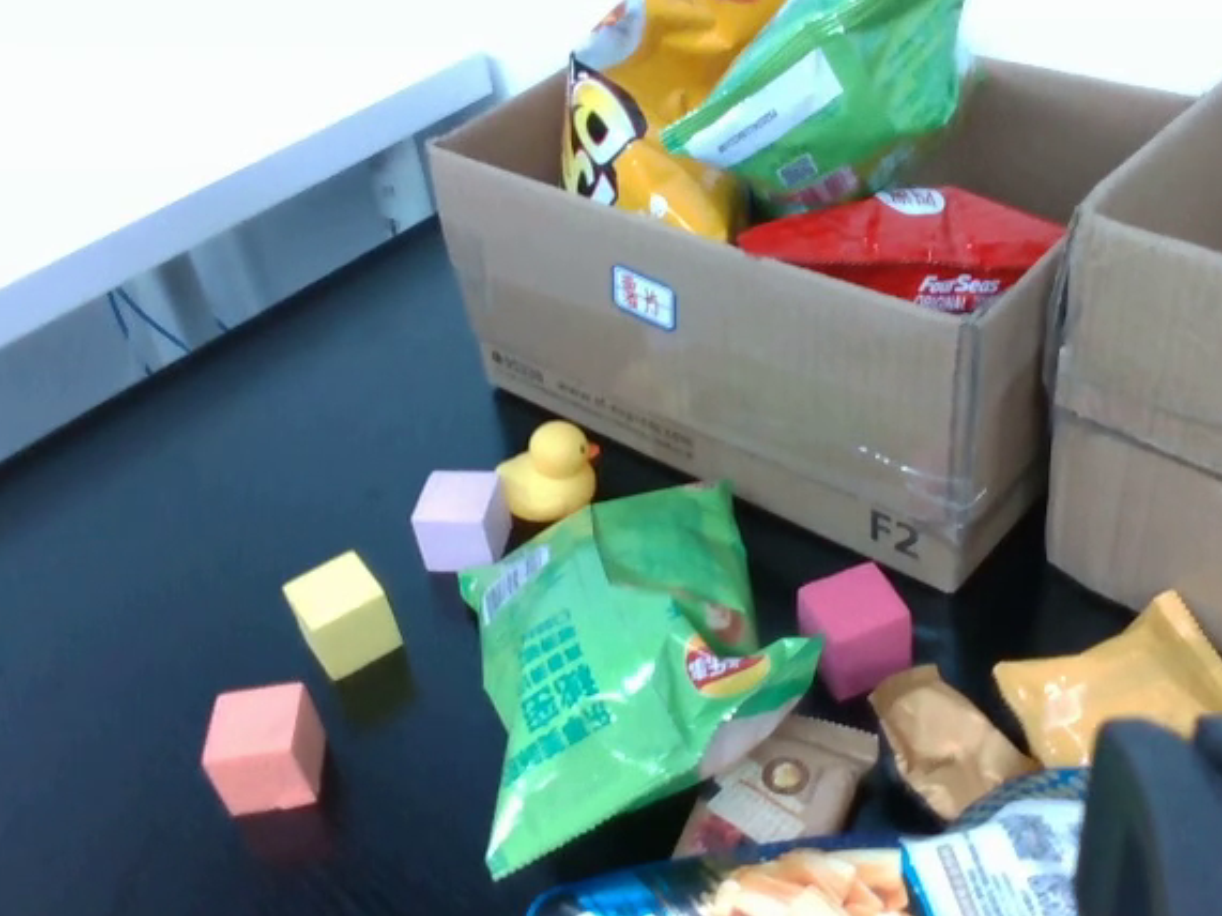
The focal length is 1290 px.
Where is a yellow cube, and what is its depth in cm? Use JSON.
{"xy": [341, 608], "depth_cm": 57.7}
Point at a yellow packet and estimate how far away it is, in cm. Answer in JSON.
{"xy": [1161, 673], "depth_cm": 51.7}
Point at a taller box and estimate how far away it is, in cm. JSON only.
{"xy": [878, 420], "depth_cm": 54.6}
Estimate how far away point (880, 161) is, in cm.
53.8
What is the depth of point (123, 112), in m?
0.92
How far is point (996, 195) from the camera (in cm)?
69.3
